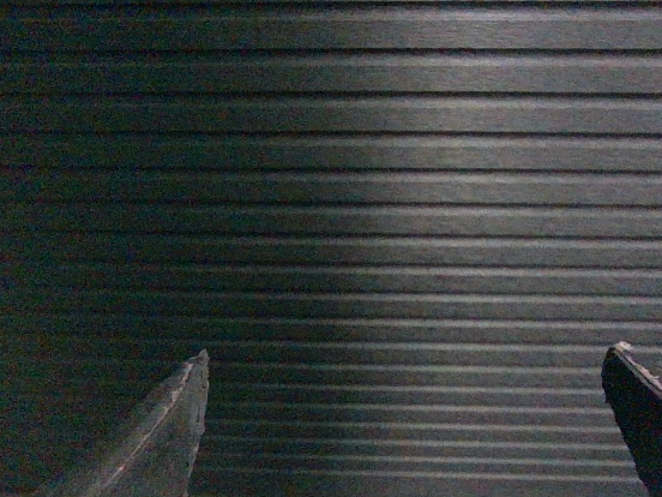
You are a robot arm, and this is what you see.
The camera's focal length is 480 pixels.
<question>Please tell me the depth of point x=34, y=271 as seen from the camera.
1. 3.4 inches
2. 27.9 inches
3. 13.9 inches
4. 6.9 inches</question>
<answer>3</answer>
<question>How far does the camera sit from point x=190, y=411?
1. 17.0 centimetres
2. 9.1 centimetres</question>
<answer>2</answer>
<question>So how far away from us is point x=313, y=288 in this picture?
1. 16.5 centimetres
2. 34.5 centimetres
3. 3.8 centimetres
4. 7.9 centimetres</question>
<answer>2</answer>
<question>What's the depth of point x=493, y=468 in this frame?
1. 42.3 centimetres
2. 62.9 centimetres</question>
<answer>1</answer>
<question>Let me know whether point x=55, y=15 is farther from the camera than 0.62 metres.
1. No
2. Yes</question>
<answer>1</answer>
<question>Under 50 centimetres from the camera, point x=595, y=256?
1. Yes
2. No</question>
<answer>1</answer>
